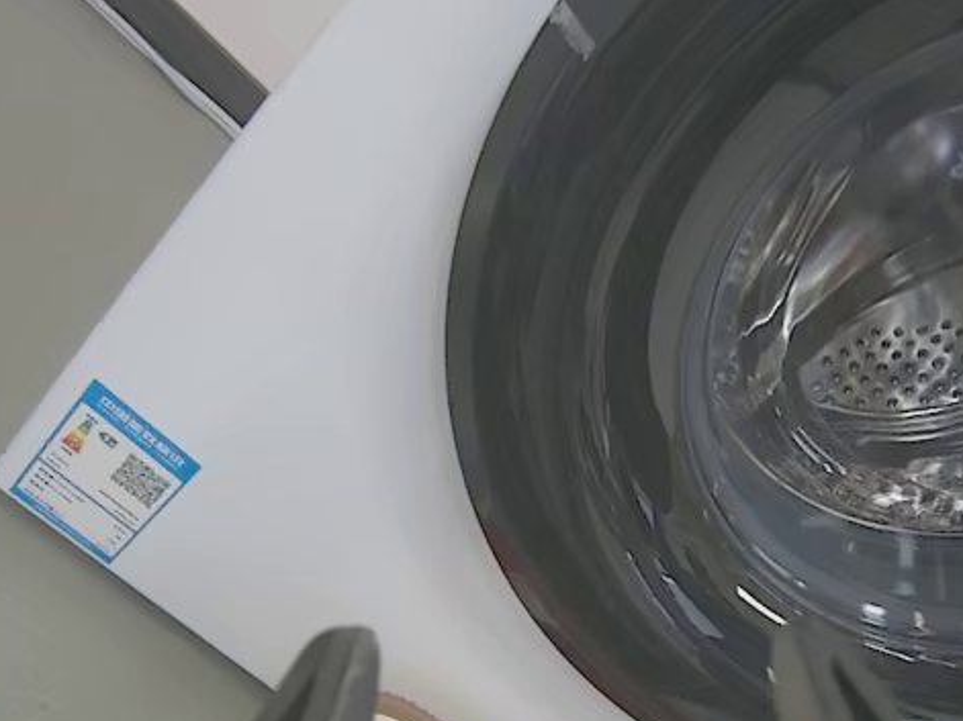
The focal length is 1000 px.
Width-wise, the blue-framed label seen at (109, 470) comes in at 7 centimetres.
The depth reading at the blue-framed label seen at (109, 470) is 54 centimetres.
